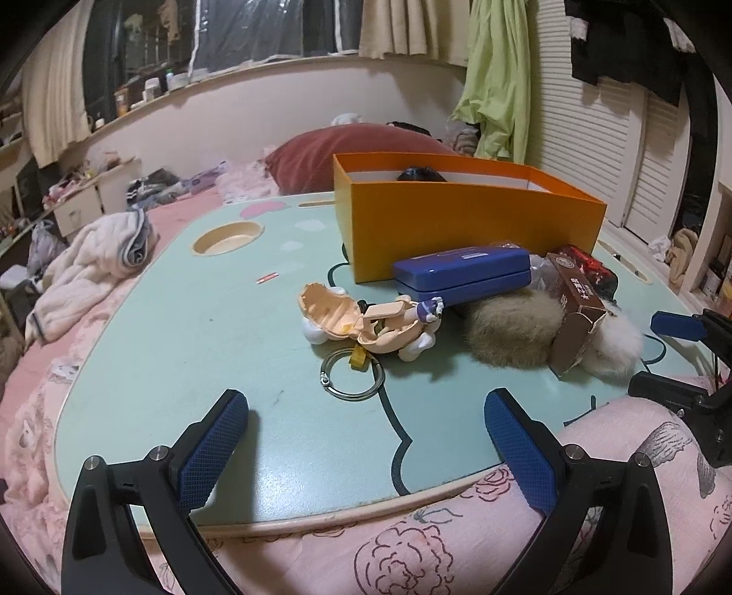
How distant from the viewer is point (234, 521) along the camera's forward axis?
76 mm

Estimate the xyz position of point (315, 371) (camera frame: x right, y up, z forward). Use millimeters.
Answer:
(-25, -30, 135)

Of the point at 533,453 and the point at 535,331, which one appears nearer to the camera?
the point at 533,453

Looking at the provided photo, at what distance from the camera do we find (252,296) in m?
0.185

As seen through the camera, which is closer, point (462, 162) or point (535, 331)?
point (535, 331)

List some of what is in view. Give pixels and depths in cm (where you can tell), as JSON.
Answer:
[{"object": "pale green table", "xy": [206, 343], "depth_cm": 15.0}, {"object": "blue case", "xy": [462, 273], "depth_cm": 12.6}, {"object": "red cushion", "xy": [357, 147], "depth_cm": 36.0}, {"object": "key ring", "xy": [352, 397]}, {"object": "tan fur ball", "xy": [513, 330], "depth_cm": 11.8}, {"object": "orange box", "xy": [458, 220], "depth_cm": 17.3}]

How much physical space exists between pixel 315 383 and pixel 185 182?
1542 mm

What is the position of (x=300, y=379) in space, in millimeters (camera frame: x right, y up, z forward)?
(-32, -33, 132)

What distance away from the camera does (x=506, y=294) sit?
0.428 feet

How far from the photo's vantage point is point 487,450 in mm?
99

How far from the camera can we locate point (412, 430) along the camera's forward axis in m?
0.110

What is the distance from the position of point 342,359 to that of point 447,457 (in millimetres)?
70

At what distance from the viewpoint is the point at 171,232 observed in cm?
78.9

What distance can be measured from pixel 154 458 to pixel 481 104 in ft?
4.104

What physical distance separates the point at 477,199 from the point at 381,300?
0.305ft

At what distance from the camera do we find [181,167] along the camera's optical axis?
1.144 m

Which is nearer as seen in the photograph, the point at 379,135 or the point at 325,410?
the point at 325,410

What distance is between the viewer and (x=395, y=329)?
12.9 centimetres
